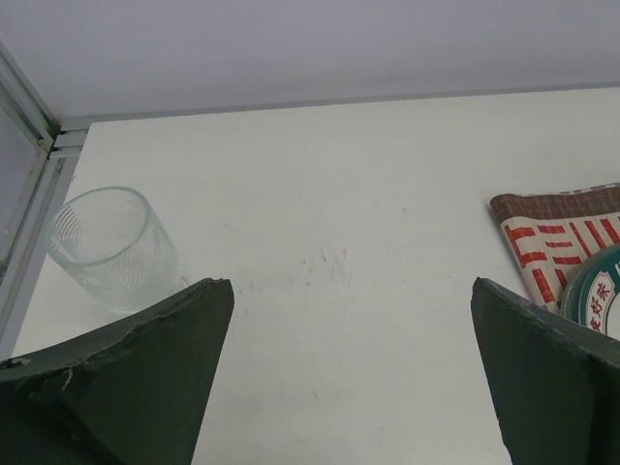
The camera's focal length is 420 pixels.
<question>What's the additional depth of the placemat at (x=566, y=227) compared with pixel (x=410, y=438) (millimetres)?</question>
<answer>Around 87 mm.</answer>
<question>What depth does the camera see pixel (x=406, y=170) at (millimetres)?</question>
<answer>Around 455 mm.</answer>
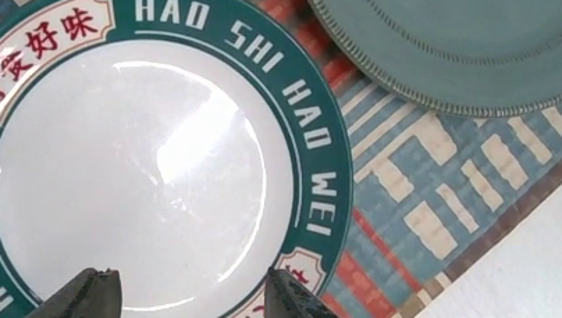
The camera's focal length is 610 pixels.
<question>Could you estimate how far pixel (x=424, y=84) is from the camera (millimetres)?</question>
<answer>Around 316 mm.</answer>
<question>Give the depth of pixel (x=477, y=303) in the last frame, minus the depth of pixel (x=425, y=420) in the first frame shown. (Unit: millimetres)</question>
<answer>49 mm.</answer>
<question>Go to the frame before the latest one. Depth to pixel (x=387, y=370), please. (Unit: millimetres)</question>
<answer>Around 329 mm.</answer>
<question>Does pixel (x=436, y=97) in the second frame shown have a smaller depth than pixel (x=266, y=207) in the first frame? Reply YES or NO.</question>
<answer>YES.</answer>
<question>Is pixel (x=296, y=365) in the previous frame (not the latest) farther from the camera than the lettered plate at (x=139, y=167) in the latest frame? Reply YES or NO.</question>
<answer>YES.</answer>
